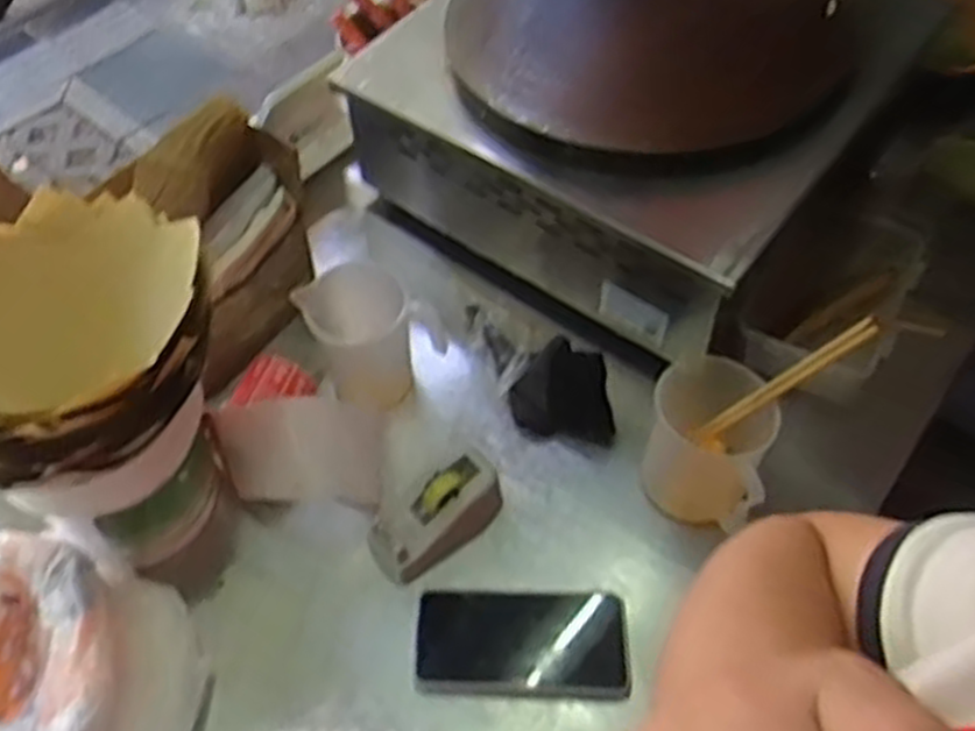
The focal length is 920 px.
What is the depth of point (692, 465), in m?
0.746
